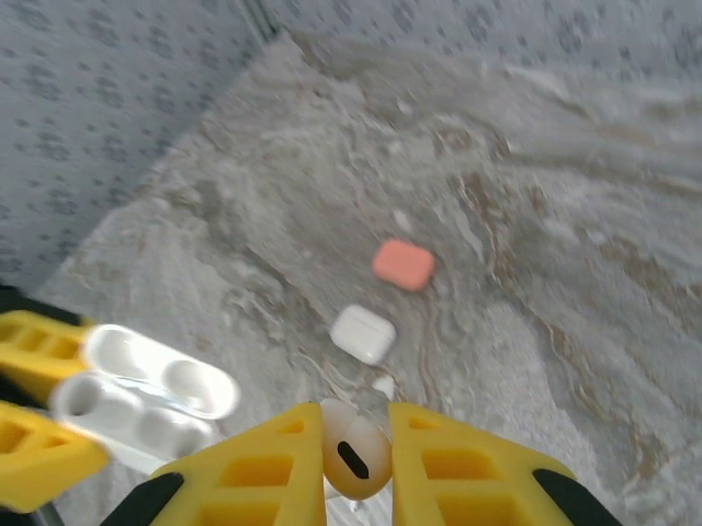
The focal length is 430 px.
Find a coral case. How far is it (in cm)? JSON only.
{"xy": [403, 264], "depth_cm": 41.7}
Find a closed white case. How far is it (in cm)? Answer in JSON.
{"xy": [363, 333], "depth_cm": 39.4}
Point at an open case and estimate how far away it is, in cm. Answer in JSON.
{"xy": [143, 401], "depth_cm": 15.9}
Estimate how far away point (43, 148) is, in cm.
61.5
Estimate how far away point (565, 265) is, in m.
0.38
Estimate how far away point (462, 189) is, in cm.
46.1
